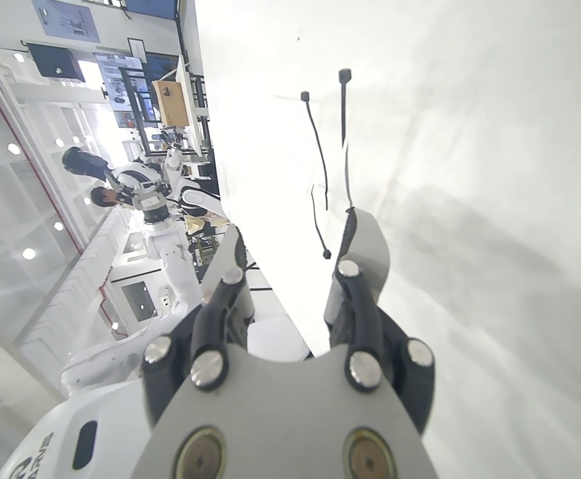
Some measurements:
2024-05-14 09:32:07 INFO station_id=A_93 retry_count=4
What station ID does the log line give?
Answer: The station ID in the log line is A_93.
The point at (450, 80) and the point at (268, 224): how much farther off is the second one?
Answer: 258 mm
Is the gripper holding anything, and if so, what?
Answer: Nothing clearly held; the jaws are open
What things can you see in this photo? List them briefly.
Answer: Gripper, dark cable ties, white surface, white robot arm, cardboard box, screens
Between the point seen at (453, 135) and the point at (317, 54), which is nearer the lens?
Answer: The point seen at (453, 135)
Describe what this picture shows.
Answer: A robot gripper is over a white surface with a few thin dark strips that look like cable ties, with a white robot arm and a bright workspace in the background.
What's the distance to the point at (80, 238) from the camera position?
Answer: 4593 mm
